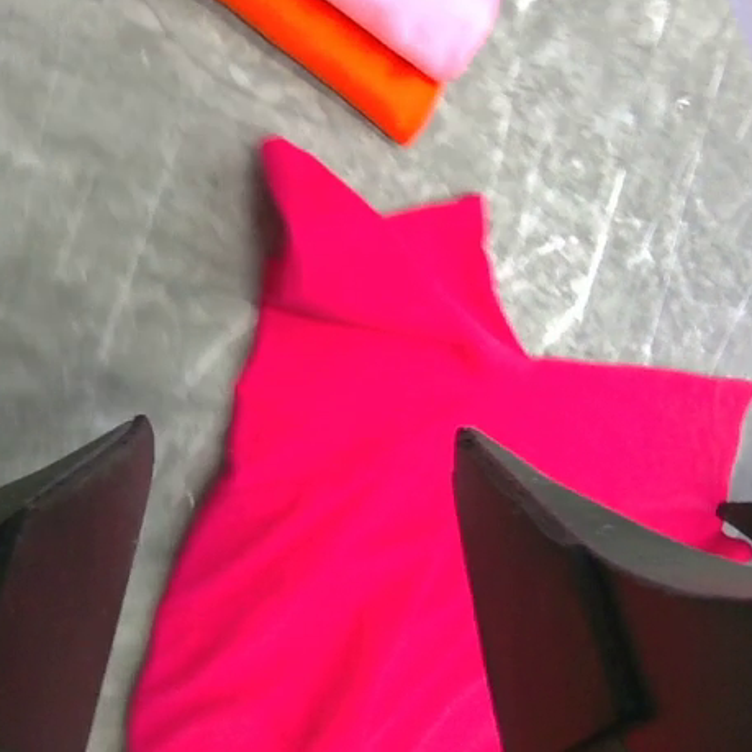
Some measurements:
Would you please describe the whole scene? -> A large, bright pinkish-red piece of fabric lies spread out with some folds on a grey, scuffed surface. At the top edge, part of an orange item and a light pink item can be seen side by side. Two dark gripper fingers reach in from the lower left and lower right.
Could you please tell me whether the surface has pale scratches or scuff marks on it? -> Yes, there are pale streaks and scuff marks on the surface.
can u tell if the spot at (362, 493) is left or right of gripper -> Right
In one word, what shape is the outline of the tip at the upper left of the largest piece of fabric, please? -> Pointed
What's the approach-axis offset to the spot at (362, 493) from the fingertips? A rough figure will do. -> Roughly 0.07 m
